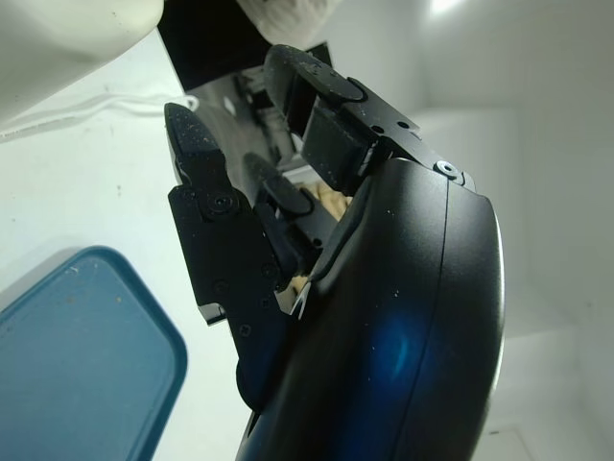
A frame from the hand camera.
Comparing how far the spot at pixel (547,45) and the spot at pixel (480,18) are from the camera, the nearer is the spot at pixel (547,45).
From the spot at pixel (480,18) to the spot at pixel (523,278) it is 288 centimeters.
The spot at pixel (103,299) appears at a camera distance of 24 centimeters.
The distance between the lens and the spot at pixel (523,278) is 335 centimeters.
